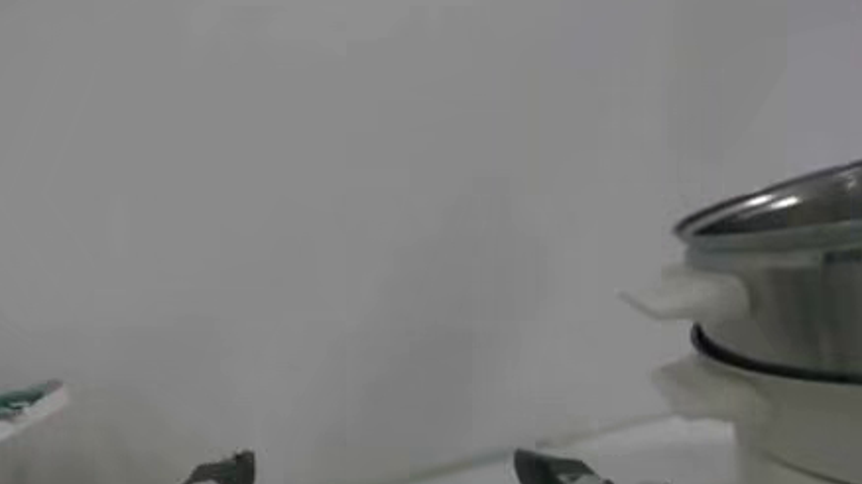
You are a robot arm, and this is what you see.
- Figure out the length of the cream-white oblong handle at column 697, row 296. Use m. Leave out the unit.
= 0.060
